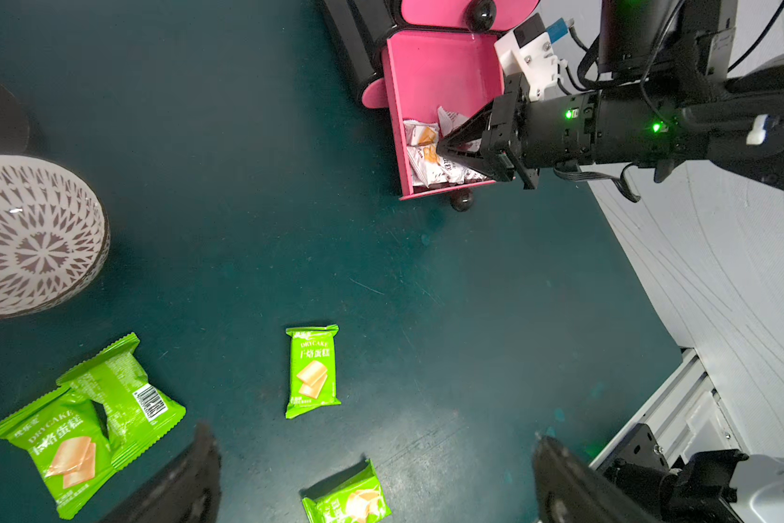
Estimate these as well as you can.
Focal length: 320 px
[INFO] fingertip distance (the patterned bowl seen at <14, 235>): 0.341 m
[INFO] Camera frame vertical offset sign from the gripper's centerline for the green cookie seen at <346, 507>: down
[INFO] L/R offset from the gripper to the green cookie seen at <346, 507>: 0.029 m left
[INFO] TCP advance needed to reach the green cookie seen at <346, 507>: 0.102 m
